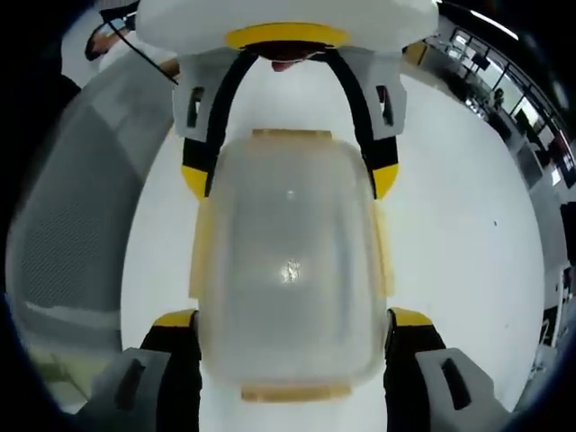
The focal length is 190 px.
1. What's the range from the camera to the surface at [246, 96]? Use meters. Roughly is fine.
0.27 meters.
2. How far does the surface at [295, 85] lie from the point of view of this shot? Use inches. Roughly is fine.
11 inches.
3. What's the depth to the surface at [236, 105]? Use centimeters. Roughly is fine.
26 centimeters.
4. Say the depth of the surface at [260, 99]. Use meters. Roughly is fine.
0.27 meters.
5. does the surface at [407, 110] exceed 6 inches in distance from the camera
Yes.
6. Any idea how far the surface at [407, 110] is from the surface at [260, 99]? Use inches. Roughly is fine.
12 inches.
